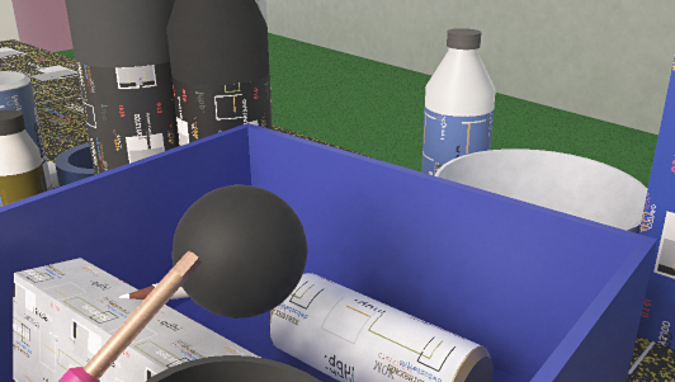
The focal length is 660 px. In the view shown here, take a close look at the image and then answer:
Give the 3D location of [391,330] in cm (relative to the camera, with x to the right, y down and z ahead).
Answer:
(3.1, 7.9, 37.3)

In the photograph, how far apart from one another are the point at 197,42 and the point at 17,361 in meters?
0.240

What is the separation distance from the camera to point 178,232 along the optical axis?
319 millimetres

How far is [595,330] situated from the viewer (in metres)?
0.272

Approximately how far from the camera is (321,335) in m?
0.390

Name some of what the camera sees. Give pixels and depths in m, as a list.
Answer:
- bottle (10, 159): 0.552 m
- ball (241, 250): 0.302 m
- can (385, 354): 0.366 m

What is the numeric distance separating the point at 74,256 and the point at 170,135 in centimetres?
17.3

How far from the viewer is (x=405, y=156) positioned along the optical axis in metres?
2.904

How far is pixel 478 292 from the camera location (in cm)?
40.9

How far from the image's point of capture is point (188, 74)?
49.4 centimetres

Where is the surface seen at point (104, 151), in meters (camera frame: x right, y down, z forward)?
(-0.193, -0.033, 0.555)

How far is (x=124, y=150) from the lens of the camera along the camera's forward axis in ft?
1.802

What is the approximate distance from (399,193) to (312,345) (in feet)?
0.360

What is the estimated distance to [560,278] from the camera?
369mm
